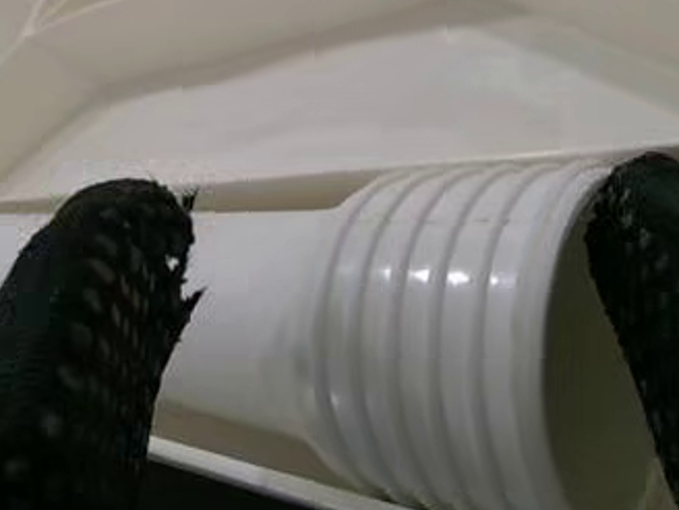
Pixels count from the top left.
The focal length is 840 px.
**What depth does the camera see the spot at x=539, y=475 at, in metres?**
around 0.087 metres

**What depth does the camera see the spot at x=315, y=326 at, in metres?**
around 0.101 metres

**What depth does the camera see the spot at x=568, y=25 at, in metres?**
around 0.147 metres

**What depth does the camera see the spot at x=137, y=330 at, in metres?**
around 0.081 metres

